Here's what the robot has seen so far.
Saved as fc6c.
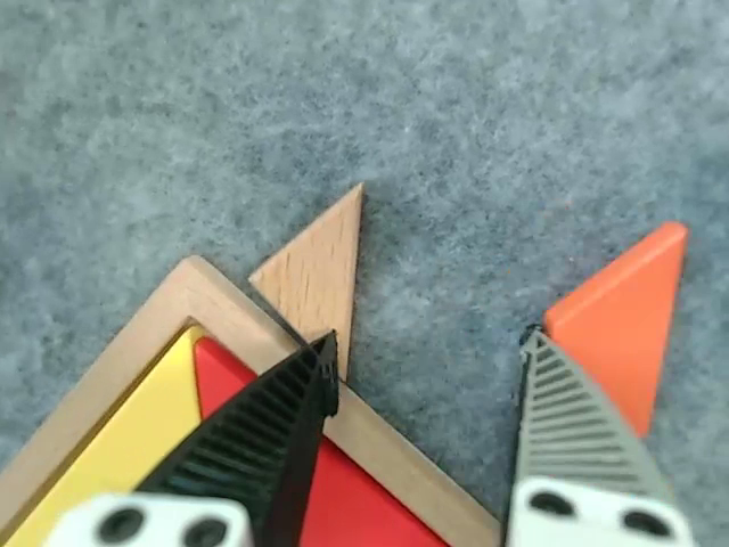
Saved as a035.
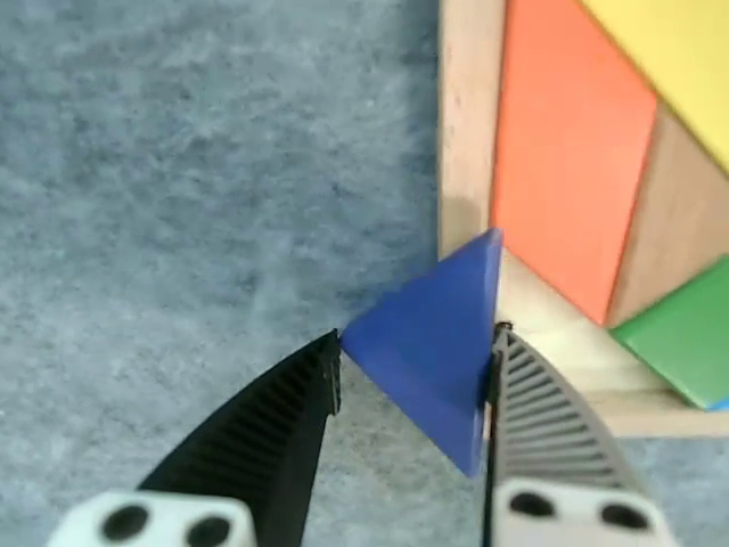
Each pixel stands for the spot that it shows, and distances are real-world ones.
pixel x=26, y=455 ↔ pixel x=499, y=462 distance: 147 mm
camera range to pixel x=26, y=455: 157 mm
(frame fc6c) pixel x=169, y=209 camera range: 125 mm
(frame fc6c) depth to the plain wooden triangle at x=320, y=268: 120 mm
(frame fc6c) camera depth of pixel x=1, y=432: 142 mm
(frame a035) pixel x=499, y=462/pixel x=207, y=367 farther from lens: pixel x=207, y=367
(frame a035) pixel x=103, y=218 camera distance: 110 mm
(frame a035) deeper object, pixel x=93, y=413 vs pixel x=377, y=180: pixel x=93, y=413
